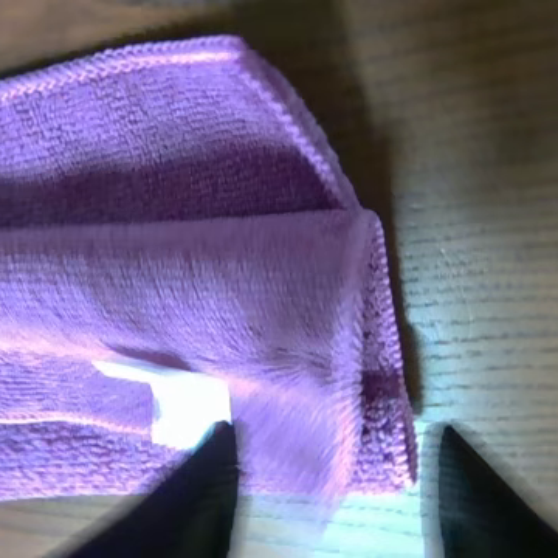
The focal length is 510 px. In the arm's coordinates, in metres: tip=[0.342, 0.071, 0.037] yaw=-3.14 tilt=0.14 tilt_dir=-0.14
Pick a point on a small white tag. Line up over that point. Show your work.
Small white tag: pixel (189, 392)
Spot straight below the gripper: (344, 408)
Gap right in the picture: about -0.041 m
Gap up in the picture: about -0.009 m, after correcting for the viewing angle (in raw pixels, the point is above the landing spot)
Picture right, in the arm's axes = (cos(yaw), sin(yaw)) = (cos(-3.14), sin(-3.14)) = (-1.000, -0.002)
Picture up, in the arm's axes = (-sin(yaw), cos(yaw)) = (0.002, -1.000)
Move = gap right * picture right + gap up * picture up = -0.041 * (-1.000, -0.002) + (-0.009) * (0.002, -1.000) = (0.041, 0.009) m
Goal = tip + move = (0.342, 0.071) + (0.041, 0.009) = (0.383, 0.080) m
Distance to move = sqrt(0.041^2 + 0.009^2) = 0.042 m
Lined up to begin with (within 0.02 m)? 0.042 >= 0.02, so no
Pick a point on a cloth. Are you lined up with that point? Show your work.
Cloth: pixel (103, 211)
Spot straight below the gripper: (344, 408)
Gap right in the picture: about -0.065 m
Gap up in the picture: about 0.034 m
Picture right, in the arm's axes = (cos(yaw), sin(yaw)) = (cos(-3.14), sin(-3.14)) = (-1.000, -0.002)
Picture up, in the arm's axes = (-sin(yaw), cos(yaw)) = (0.002, -1.000)
Move = gap right * picture right + gap up * picture up = -0.065 * (-1.000, -0.002) + 0.034 * (0.002, -1.000) = (0.065, -0.034) m
Goal = tip + move = (0.342, 0.071) + (0.065, -0.034) = (0.407, 0.037) m
Distance to move = sqrt(0.065^2 + (-0.034)^2) = 0.073 m
Lined up (within 0.02 m)? 0.073 >= 0.02, so no
